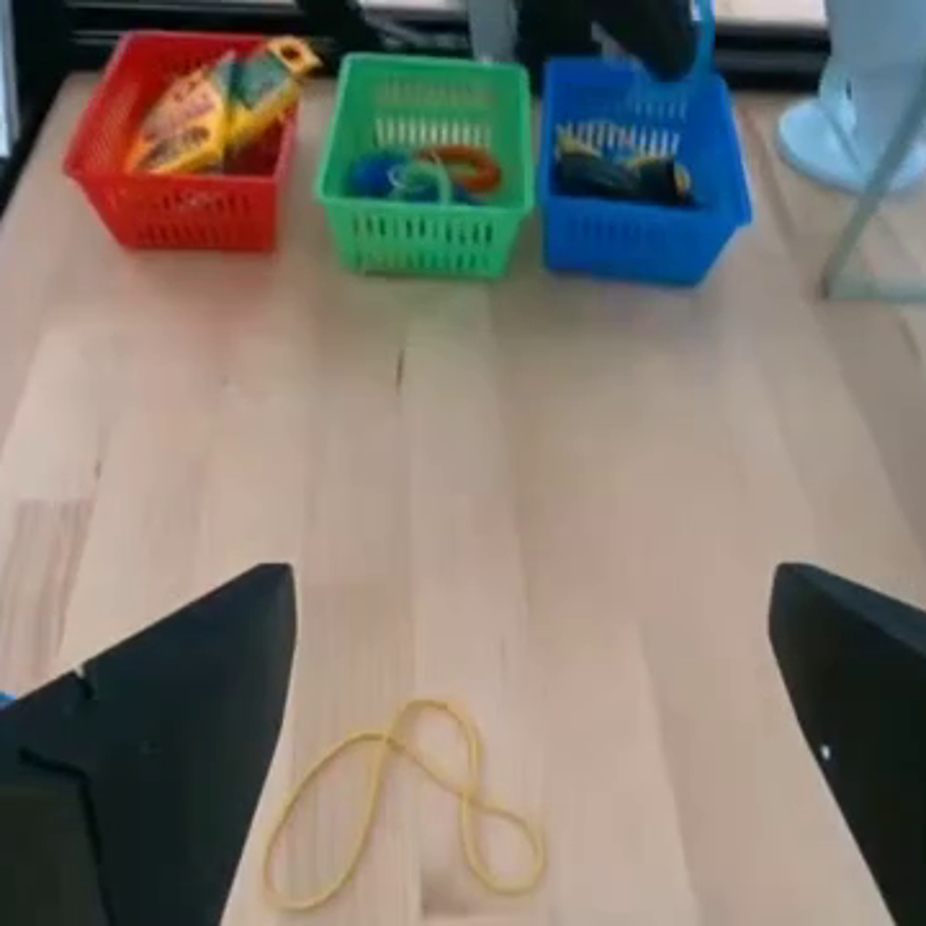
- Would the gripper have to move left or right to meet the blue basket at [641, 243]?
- right
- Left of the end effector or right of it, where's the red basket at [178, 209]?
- left
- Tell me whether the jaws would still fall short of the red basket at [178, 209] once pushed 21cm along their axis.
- yes
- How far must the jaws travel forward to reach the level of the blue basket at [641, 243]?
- approx. 37.4cm
